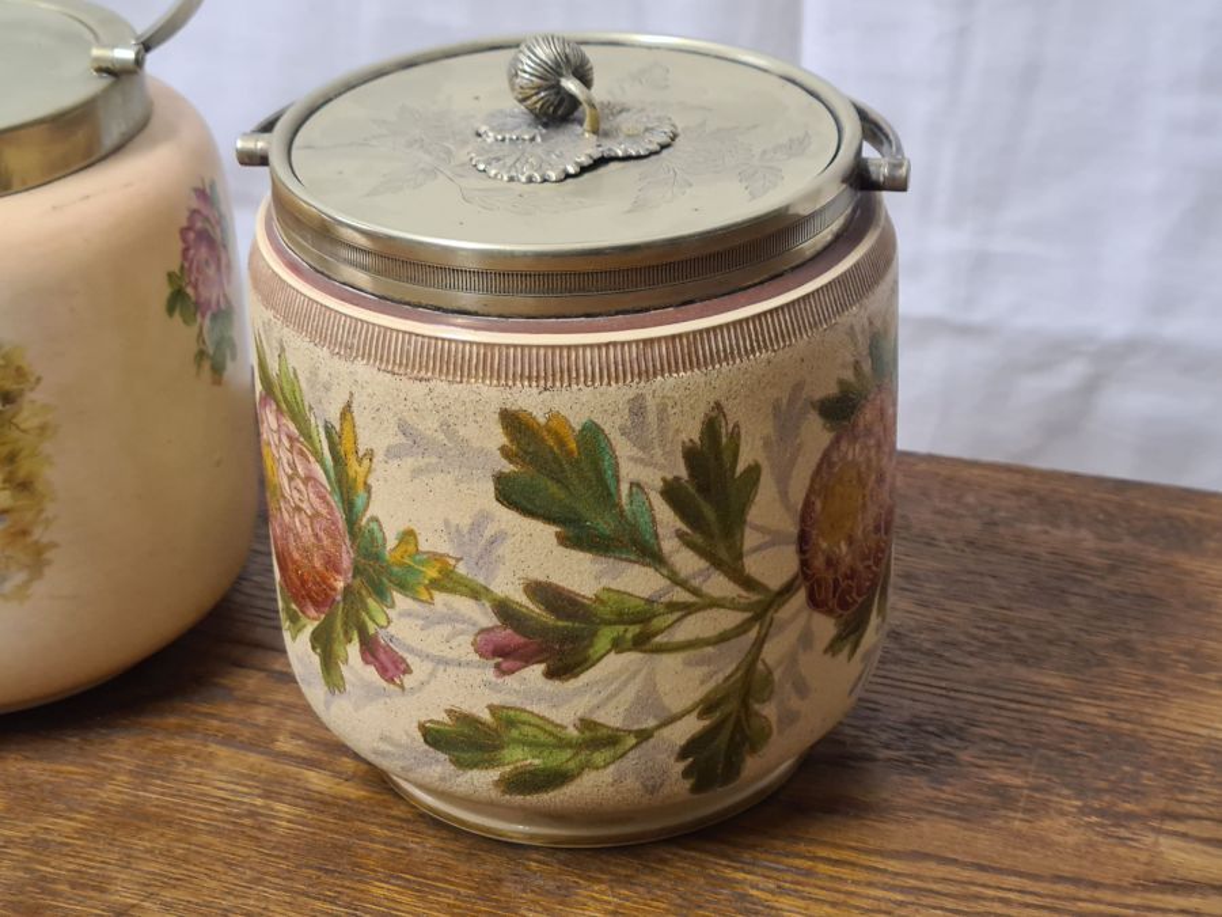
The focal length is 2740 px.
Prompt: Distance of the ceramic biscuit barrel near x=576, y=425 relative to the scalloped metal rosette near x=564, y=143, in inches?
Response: The segment joining the scalloped metal rosette near x=564, y=143 and the ceramic biscuit barrel near x=576, y=425 has a length of 2.8 inches.

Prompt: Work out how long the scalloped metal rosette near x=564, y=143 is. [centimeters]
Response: The maximum extent of the scalloped metal rosette near x=564, y=143 is roughly 4.4 centimeters.

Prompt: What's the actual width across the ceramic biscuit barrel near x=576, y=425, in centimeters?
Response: Edge to edge, the ceramic biscuit barrel near x=576, y=425 spans 12.8 centimeters.

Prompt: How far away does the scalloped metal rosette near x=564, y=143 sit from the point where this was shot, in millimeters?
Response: The camera is separated from the scalloped metal rosette near x=564, y=143 by 579 millimeters.

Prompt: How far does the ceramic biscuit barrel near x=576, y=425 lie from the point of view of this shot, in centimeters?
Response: From the viewpoint of this photo, the ceramic biscuit barrel near x=576, y=425 is 54.0 centimeters away.

